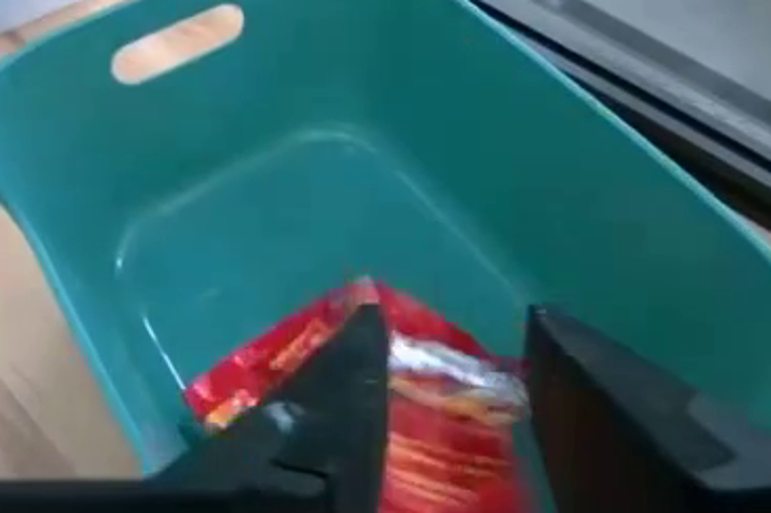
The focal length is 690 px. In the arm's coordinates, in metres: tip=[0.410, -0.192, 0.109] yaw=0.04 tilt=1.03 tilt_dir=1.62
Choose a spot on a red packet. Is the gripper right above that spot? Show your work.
Red packet: pixel (454, 453)
Going straight down, the gripper lands at: (456, 505)
Offset right in the image ≈ 0.000 m
Offset up in the image ≈ 0.013 m
Image right, in the arm's axes = (cos(yaw), sin(yaw)) = (cos(0.04), sin(0.04)) = (0.999, 0.040)
Image up, in the arm's axes = (-sin(yaw), cos(yaw)) = (-0.040, 0.999)
Move = offset right · image right + offset up · image up = 0.000 · (0.999, 0.040) + 0.013 · (-0.040, 0.999) = (-0.001, 0.013) m
Target = tip + move = (0.410, -0.192) + (-0.001, 0.013) = (0.409, -0.179) m
Length of the move = √((-0.001)² + 0.013²) = 0.013 m
Lined up (within 0.02 m)? 0.013 < 0.02, so yes
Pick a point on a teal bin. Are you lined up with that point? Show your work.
Teal bin: pixel (622, 251)
Going straight down, the gripper lands at: (456, 505)
Offset right in the image ≈ 0.050 m
Offset up in the image ≈ 0.064 m
Image right, in the arm's axes = (cos(yaw), sin(yaw)) = (cos(0.04), sin(0.04)) = (0.999, 0.040)
Image up, in the arm's axes = (-sin(yaw), cos(yaw)) = (-0.040, 0.999)
Move = offset right · image right + offset up · image up = 0.050 · (0.999, 0.040) + 0.064 · (-0.040, 0.999) = (0.047, 0.066) m
Target = tip + move = (0.410, -0.192) + (0.047, 0.066) = (0.457, -0.126) m
Length of the move = √(0.047² + 0.066²) = 0.081 m
Lined up (within 0.02 m)? 0.081 ≥ 0.02, so no
